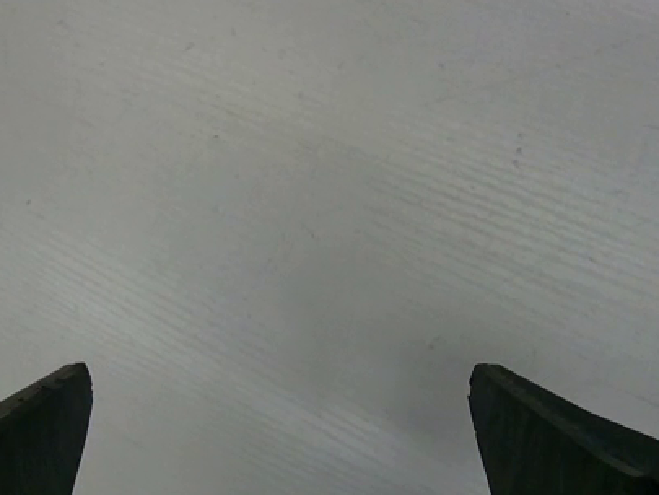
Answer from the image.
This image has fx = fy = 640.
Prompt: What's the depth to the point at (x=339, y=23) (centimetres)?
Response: Somewhere near 26.1 cm.

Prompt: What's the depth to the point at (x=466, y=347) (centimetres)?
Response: Somewhere near 24.3 cm.

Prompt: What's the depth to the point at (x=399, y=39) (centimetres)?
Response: Somewhere near 25.6 cm.

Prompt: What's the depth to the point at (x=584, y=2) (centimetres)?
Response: Somewhere near 24.4 cm.

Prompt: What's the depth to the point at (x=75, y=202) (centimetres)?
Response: Somewhere near 27.7 cm.

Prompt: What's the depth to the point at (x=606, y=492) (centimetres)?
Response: Somewhere near 8.7 cm.

